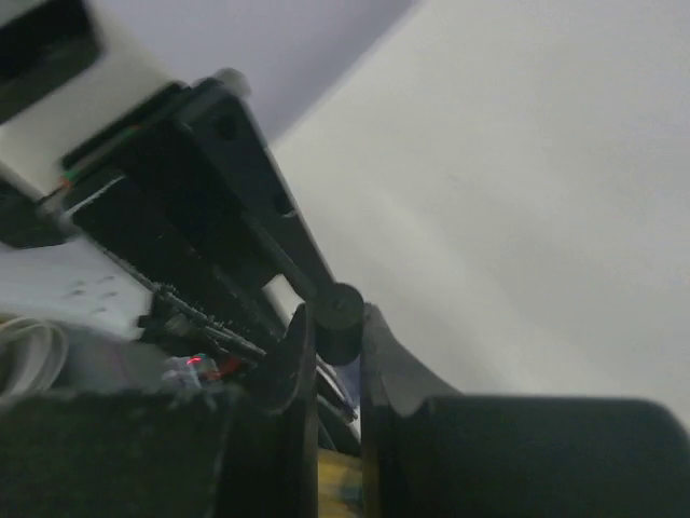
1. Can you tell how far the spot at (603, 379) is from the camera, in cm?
It's about 35.7cm away.
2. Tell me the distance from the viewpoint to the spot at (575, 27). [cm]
I'd say 51.8cm.
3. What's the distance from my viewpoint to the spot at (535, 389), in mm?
Maybe 379mm.
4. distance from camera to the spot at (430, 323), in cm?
I'd say 45.5cm.
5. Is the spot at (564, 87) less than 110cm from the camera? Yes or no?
yes
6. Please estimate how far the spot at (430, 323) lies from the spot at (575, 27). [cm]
I get 41.2cm.
